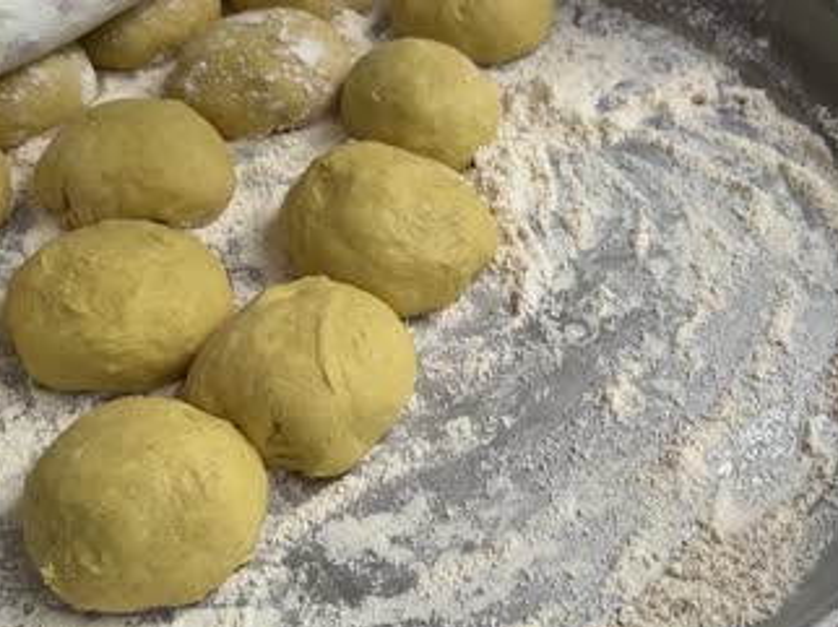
Width of the dough ball located at (144, 506) please. (in cm)
Answer: 6.3 centimeters
